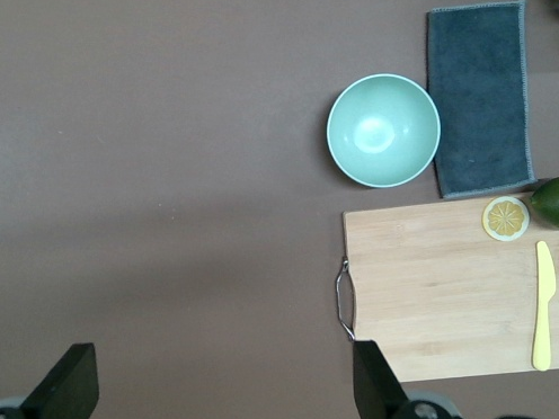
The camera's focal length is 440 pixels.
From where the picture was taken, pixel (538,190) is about 0.54m away.
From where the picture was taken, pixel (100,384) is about 0.60m away.
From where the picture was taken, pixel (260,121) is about 0.56m away.
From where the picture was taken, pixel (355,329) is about 0.59m away.
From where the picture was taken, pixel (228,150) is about 0.56m away.
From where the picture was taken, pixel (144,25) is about 0.54m away.
